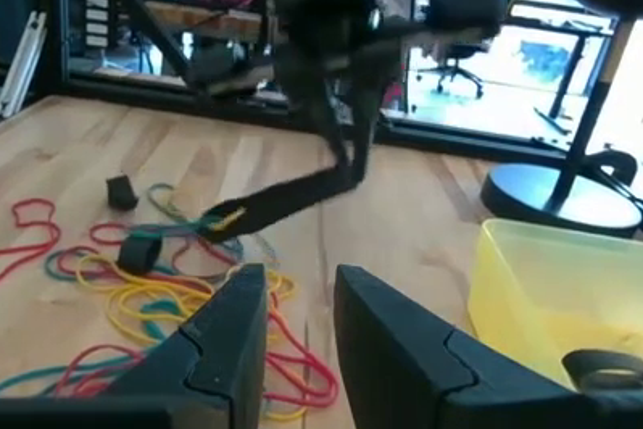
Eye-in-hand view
finger alignment to the translucent yellow bin at (572,291) (centimeters): right 22.6, then down 14.7
remaining gripper advance to the translucent yellow bin at (572,291) (centimeters): 25.2
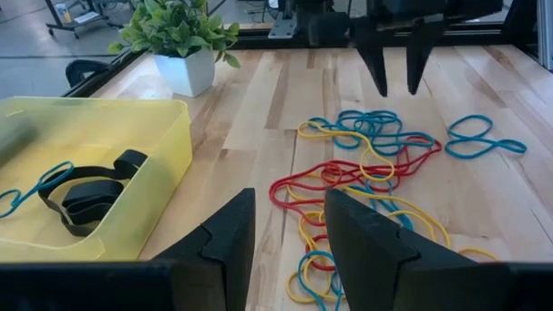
remaining gripper advance to the translucent yellow bin at (31,132) (centimeters): 27.0
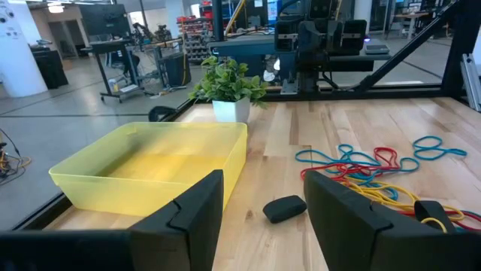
remaining gripper advance to the translucent yellow bin at (137,165) (centimeters): 28.9
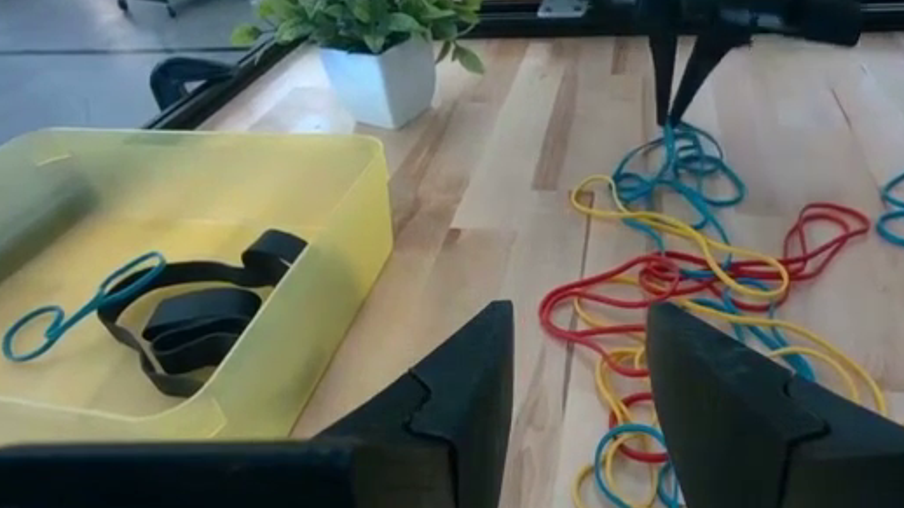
remaining gripper advance to the translucent yellow bin at (84,196) (centimeters): 26.9
